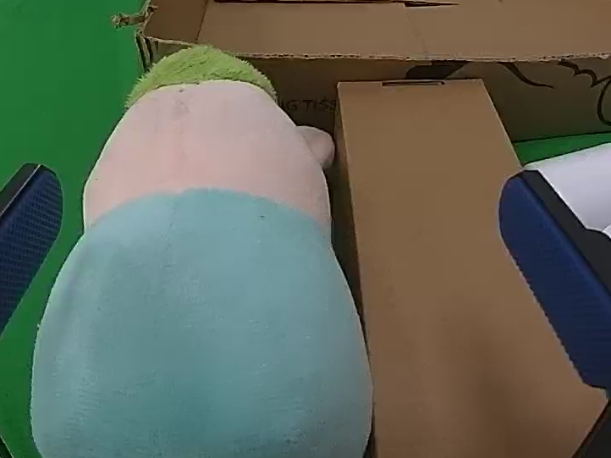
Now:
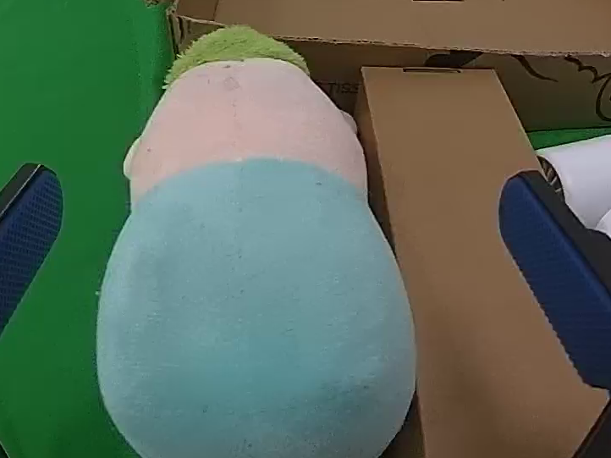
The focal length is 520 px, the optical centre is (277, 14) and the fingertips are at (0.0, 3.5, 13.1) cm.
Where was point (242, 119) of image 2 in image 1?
[188, 148]
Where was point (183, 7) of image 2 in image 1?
[152, 27]
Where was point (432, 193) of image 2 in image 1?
[406, 216]
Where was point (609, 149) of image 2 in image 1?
[609, 159]
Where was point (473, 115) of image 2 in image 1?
[458, 129]
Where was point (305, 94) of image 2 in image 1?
[261, 117]
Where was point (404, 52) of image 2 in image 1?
[382, 66]
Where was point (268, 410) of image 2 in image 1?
out of view
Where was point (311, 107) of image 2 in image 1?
[265, 133]
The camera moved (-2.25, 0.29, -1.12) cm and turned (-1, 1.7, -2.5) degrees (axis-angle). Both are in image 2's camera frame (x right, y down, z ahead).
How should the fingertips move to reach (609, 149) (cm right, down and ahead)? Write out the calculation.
Same point in image 1: (609, 159)
Lens distortion: too large to triangulate
Estimated depth ≈ 21.9 cm
Right of the camera ≈ 16.9 cm
Down from the camera ≈ 6.9 cm
From the fingertips = (right, down, depth) − fingertips = (16.9, 6.9, 21.9) − (0.0, 3.5, 13.1) = (16.9, 3.4, 8.8) cm
If I closed now, would that point be between the fingertips? no
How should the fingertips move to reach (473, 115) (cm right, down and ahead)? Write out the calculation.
Same point in image 1: (458, 129)
Lens distortion: too large to triangulate
Estimated depth ≈ 23.5 cm
Right of the camera ≈ 9.5 cm
Down from the camera ≈ 4.9 cm
From the fingertips = (right, down, depth) − fingertips = (9.5, 4.9, 23.5) − (0.0, 3.5, 13.1) = (9.5, 1.4, 10.4) cm
If I closed now, would that point be between the fingertips? no
